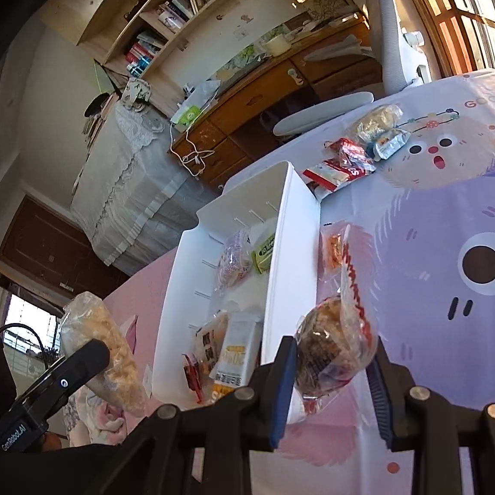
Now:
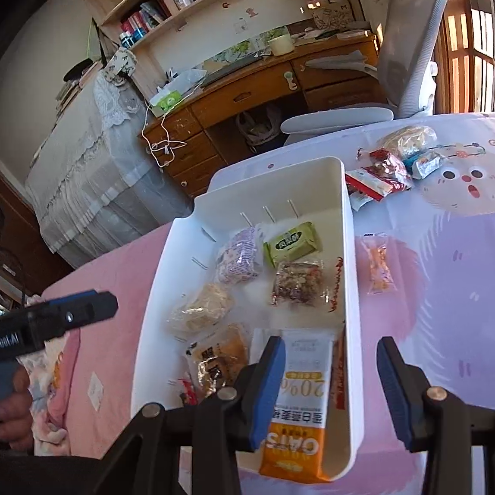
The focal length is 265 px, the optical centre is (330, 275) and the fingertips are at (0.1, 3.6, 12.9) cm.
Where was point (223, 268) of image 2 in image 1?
[221, 269]
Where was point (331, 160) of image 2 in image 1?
[284, 164]
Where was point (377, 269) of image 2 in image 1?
[331, 256]
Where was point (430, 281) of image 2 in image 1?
[382, 263]
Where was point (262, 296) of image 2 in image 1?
[254, 288]
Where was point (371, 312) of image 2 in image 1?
[325, 297]
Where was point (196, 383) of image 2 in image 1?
[198, 360]
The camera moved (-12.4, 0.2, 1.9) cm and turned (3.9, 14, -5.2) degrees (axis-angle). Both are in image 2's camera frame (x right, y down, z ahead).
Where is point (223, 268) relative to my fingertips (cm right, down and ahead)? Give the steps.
In image 1: (221, 269)
Lens distortion: small
Without the rotation = (221, 269) rotated by (-3.9, -14, 5.2) degrees = (135, 273)
Disparity in x = 135 - 223 = -88 px
Pixels from centre = 135 - 330 = -195 px
Depth = (focal length · move right - pixels from centre · move ahead) / disparity = (265 · (-12.4) - (-195) · 1.9) / (-88) = (-3286 - (-370.5)) / (-88) = -2915.5 / (-88) = 33.1 cm
Right of the camera ≈ -14.3 cm
Down from the camera ≈ -0.8 cm
Offset = (right, down, depth) - fingertips = (-14.3, -0.8, 33.1) - (0.1, 3.6, 12.9) = (-14.4, -4.4, 20.2) cm
Between the fingers? no
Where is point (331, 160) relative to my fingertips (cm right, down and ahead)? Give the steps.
In image 1: (284, 164)
Lens distortion: small
Without the rotation = (284, 164) rotated by (-3.9, -14, 5.2) degrees = (226, 171)
Disparity in x = 226 - 331 = -105 px
Pixels from centre = 226 - 330 = -104 px
Depth = (focal length · move right - pixels from centre · move ahead) / disparity = (265 · (-12.4) - (-104) · 1.9) / (-105) = (-3286 - (-197.6)) / (-105) = -3088.4 / (-105) = 29.4 cm
Right of the camera ≈ 0.1 cm
Down from the camera ≈ -13.7 cm
Offset = (right, down, depth) - fingertips = (0.1, -13.7, 29.4) - (0.1, 3.6, 12.9) = (0.0, -17.3, 16.5) cm
Between the fingers? no
